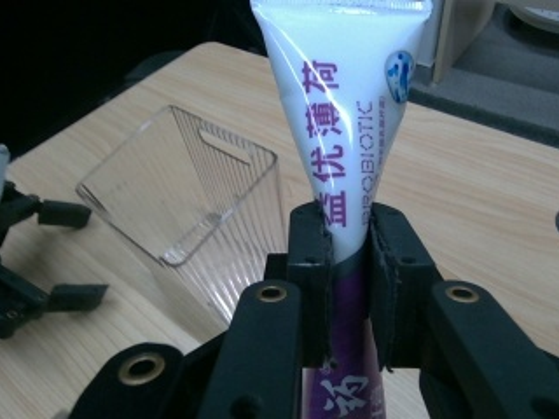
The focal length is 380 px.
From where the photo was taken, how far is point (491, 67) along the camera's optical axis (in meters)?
1.429

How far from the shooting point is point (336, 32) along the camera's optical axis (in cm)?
7.6

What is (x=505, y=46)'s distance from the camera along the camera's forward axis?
4.930 ft

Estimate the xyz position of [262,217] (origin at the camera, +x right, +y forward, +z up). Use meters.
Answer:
(-0.010, 0.245, -0.005)

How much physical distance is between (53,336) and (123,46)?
1533mm

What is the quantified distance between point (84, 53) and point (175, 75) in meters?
1.161

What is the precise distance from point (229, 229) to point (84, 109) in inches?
63.30

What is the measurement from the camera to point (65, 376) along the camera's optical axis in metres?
0.292

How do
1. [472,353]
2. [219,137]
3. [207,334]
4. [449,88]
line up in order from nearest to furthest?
1. [472,353]
2. [219,137]
3. [207,334]
4. [449,88]

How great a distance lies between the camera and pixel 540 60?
4.634 ft

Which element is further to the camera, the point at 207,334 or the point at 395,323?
the point at 207,334

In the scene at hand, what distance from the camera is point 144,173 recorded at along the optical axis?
0.960 feet

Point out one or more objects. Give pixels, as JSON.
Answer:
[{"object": "clear ribbed plastic box", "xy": [194, 191]}]

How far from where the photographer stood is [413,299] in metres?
0.074

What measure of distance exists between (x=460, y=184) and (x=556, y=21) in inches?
60.96

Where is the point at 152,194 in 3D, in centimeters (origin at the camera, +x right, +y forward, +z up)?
(-9.8, 30.7, 1.2)

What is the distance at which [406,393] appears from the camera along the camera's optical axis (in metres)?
0.242

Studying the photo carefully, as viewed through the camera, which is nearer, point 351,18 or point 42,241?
point 351,18
